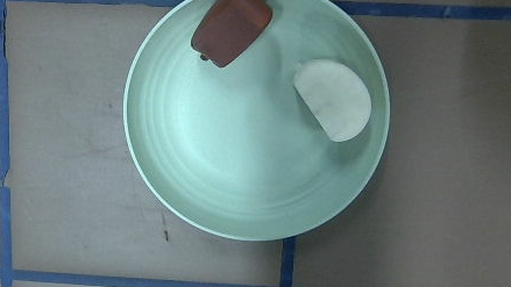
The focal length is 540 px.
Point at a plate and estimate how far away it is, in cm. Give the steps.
Position in the image: (227, 145)
Opposite edges: (123, 110), (389, 110)
Apparent size = 389 - 123 = 266 px
Physical size ~ 19.9 cm
Depth = focal length * physical size / apparent size = 540 * 19.9 / 266 = 40.4 cm
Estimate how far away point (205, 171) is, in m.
0.44
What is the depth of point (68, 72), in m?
0.43
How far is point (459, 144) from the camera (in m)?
0.43
